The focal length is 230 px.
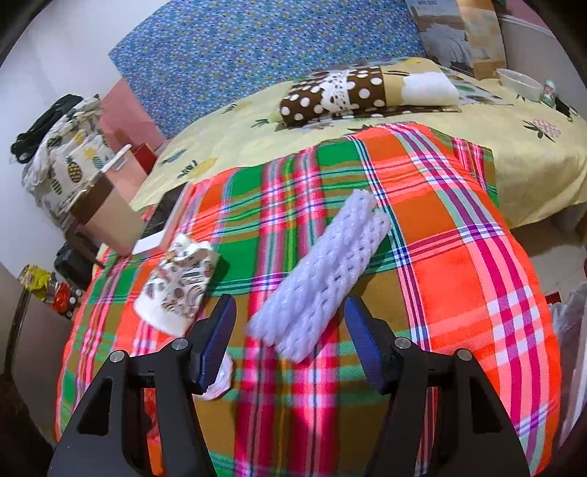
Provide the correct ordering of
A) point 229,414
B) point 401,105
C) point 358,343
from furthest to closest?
point 401,105 > point 229,414 > point 358,343

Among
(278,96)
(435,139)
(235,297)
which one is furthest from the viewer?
(278,96)

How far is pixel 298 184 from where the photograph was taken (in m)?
0.226

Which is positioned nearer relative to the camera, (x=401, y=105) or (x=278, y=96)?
(x=401, y=105)

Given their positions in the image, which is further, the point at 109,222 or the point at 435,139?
the point at 109,222

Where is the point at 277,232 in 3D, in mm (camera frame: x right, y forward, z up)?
(-9, 204, 11)

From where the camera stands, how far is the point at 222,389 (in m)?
0.130

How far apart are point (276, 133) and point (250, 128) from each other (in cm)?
17.6

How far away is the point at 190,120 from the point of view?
1.150m

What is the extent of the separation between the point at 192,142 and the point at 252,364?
1037mm

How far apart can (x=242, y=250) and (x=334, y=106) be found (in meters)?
0.486

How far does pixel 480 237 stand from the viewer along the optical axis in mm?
116

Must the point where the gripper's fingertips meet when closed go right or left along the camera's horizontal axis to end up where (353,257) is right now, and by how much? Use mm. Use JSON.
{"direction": "right", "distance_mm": 40}

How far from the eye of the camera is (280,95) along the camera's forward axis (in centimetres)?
86.5

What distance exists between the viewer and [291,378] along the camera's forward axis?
122mm

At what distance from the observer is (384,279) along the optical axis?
13.6 centimetres

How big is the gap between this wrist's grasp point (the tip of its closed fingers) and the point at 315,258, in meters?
0.033

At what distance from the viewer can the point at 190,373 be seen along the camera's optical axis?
0.066 meters

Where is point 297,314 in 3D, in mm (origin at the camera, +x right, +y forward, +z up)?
(6, 127, -41)

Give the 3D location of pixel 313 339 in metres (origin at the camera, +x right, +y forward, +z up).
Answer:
(0.016, 0.124, -0.056)

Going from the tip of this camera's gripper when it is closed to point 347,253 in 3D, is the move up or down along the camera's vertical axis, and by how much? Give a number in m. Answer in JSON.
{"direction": "up", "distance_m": 0.030}

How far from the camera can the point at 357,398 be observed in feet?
0.328

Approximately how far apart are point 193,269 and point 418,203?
19.2 centimetres

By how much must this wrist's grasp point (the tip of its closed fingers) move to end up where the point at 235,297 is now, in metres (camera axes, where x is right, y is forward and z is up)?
(-0.043, 0.048, -0.007)

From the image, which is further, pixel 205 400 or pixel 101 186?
pixel 101 186

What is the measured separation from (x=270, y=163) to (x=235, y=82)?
3.628ft

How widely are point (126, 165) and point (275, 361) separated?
1163 millimetres
